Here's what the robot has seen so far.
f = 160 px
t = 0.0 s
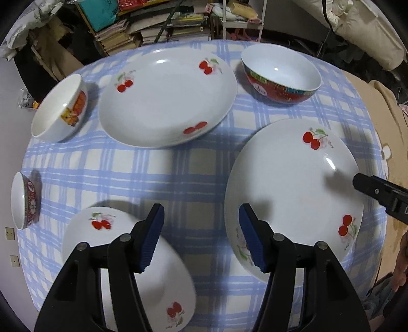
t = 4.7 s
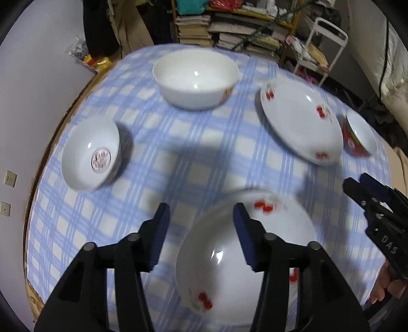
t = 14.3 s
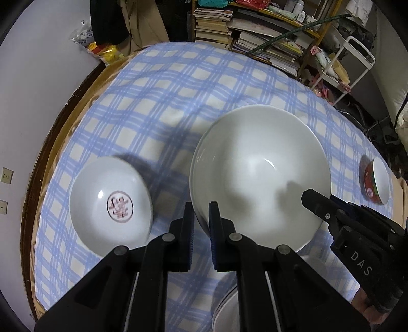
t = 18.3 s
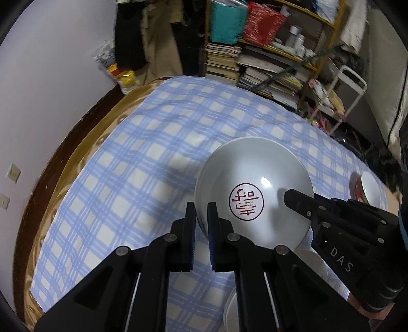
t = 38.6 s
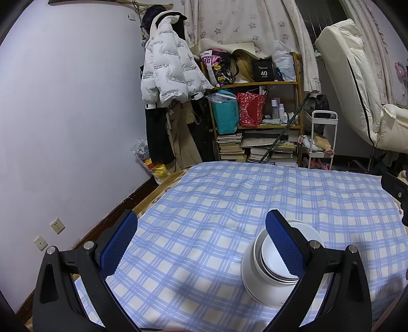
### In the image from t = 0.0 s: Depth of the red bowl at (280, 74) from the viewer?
18.9 cm

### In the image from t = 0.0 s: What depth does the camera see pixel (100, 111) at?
16.7 cm

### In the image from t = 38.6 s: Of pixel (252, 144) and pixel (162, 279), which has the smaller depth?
pixel (162, 279)

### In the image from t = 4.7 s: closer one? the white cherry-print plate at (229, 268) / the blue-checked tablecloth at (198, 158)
the white cherry-print plate

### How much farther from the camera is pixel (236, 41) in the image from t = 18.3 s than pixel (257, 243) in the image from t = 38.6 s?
40.0 cm

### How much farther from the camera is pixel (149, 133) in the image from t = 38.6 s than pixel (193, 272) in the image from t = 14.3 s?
96.2 cm

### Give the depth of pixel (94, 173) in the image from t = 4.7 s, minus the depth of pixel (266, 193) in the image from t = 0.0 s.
4.9 cm

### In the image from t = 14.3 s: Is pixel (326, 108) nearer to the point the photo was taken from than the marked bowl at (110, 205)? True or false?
false

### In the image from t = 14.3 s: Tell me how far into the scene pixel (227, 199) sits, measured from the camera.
16.3 cm

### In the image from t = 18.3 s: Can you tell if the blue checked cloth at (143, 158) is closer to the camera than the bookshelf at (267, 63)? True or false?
true

